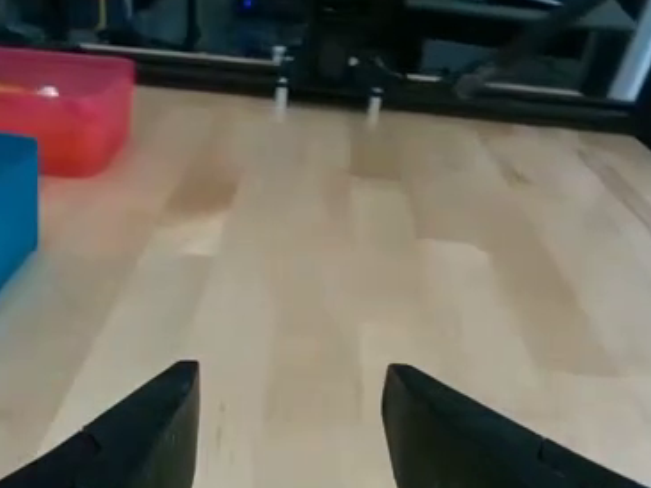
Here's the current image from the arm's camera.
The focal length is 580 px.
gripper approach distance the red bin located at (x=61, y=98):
36.2 centimetres.
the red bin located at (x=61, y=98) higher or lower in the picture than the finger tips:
Higher.
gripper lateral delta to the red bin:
14.8 centimetres left.
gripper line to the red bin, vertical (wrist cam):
4.5 centimetres up.
